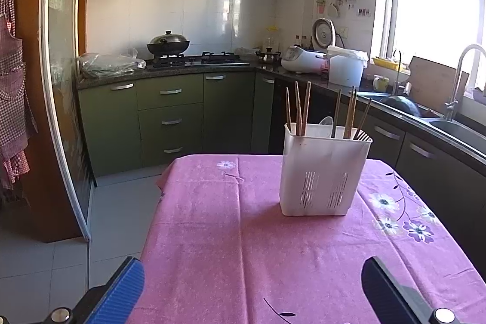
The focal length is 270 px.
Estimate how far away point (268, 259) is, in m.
0.388
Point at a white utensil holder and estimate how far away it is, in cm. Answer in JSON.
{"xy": [324, 176], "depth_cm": 43.3}
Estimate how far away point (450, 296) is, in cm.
31.3
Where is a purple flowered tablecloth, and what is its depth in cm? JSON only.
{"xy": [238, 291], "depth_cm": 33.5}
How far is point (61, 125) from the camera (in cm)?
108.3
